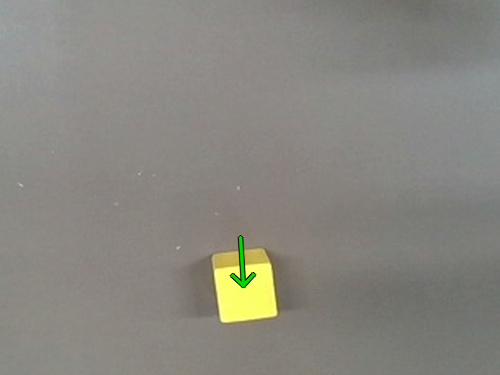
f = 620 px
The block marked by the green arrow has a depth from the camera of 52 centimetres.
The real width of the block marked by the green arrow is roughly 5 centimetres.
